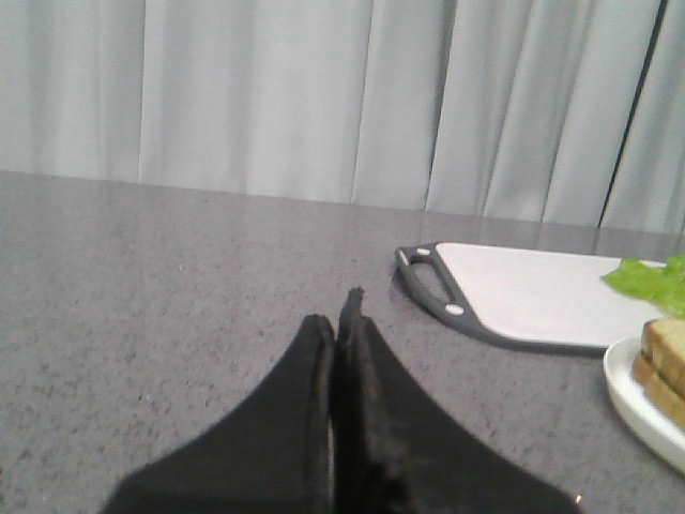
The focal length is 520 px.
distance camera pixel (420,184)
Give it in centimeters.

79.2 cm.

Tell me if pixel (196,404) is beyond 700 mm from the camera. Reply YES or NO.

NO.

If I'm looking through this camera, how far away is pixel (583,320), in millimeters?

452 mm.

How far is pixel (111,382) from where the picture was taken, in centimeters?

30.9 cm.

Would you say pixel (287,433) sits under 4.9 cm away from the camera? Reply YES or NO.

NO.

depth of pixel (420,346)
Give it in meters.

0.389 m.

